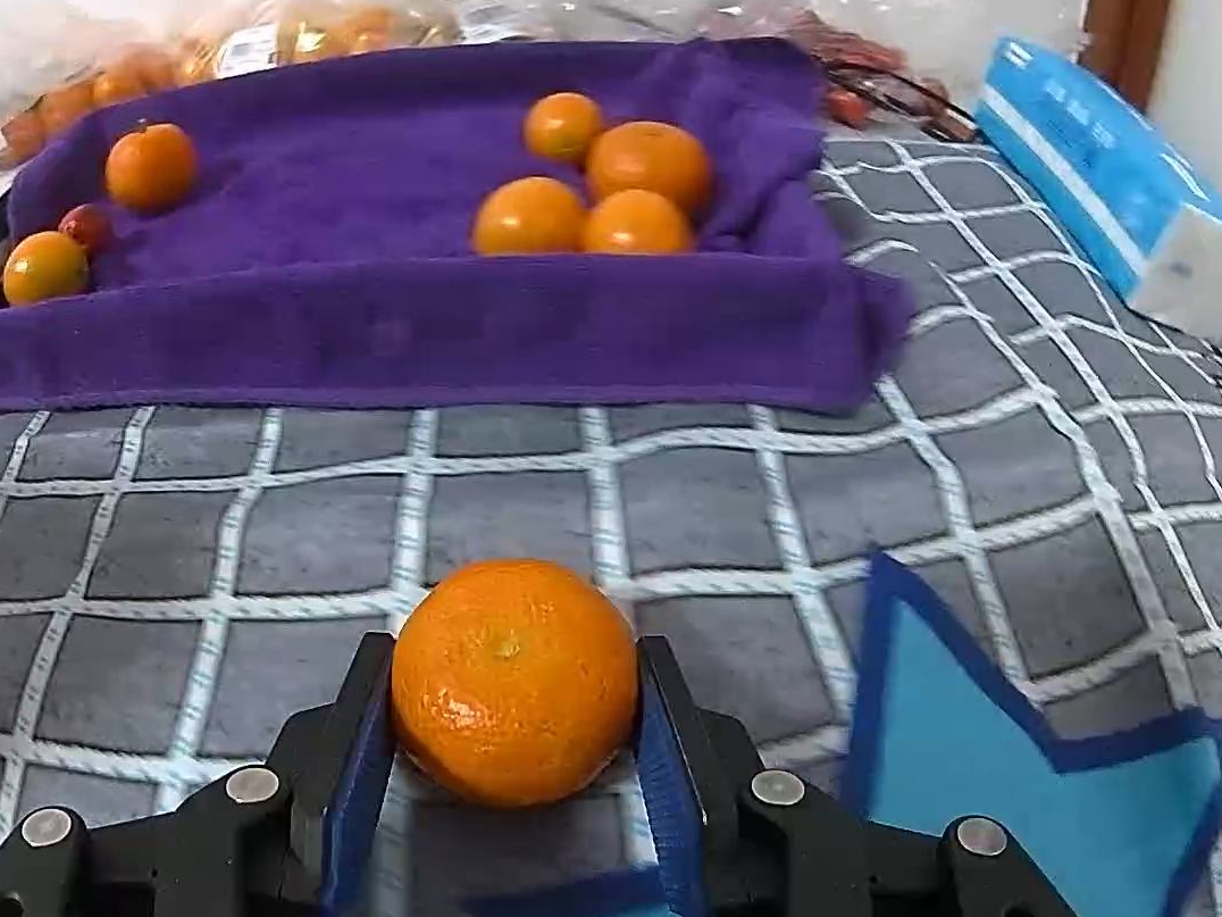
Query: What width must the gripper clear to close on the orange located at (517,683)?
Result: about 1.5 inches
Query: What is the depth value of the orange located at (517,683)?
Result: about 3.8 inches
